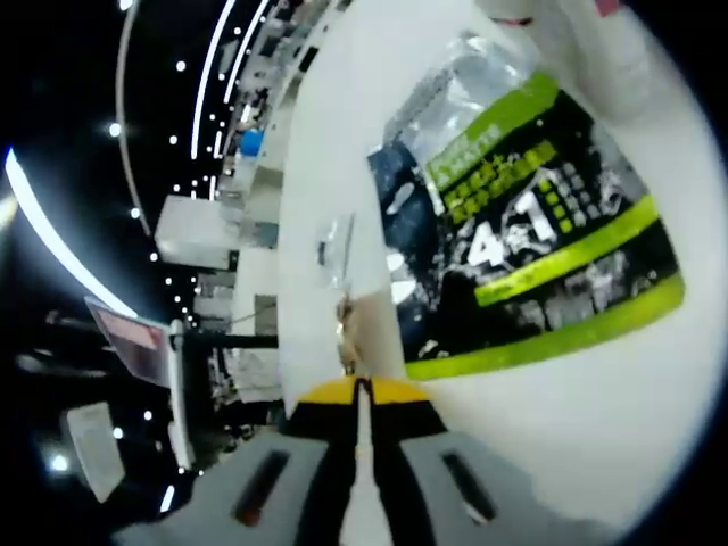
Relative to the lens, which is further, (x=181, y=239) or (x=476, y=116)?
(x=181, y=239)

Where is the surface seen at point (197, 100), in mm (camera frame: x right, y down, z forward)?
(-3564, -3637, 3102)

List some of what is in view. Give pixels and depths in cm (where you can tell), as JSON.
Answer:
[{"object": "flat pouch", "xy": [523, 245], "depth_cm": 6.5}, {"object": "red band", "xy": [606, 6]}, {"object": "clear sachet", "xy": [337, 245]}]

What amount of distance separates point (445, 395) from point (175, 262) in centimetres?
555.2

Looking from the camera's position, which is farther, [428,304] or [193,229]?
[193,229]

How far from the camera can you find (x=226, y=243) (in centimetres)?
384.0

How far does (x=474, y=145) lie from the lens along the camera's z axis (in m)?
0.081

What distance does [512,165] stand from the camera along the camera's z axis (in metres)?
0.067

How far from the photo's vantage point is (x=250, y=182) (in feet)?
9.502

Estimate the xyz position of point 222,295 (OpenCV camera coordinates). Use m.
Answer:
(-3.300, 0.558, 4.805)

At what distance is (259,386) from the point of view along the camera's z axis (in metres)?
1.419

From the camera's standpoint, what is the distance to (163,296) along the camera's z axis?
3.907 m

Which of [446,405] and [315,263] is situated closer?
[446,405]

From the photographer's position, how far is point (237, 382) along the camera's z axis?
1345mm

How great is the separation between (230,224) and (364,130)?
4629 millimetres

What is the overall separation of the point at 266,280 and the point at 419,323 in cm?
186.5

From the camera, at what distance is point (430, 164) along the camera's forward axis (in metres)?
0.104

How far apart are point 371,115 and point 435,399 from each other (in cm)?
20.4
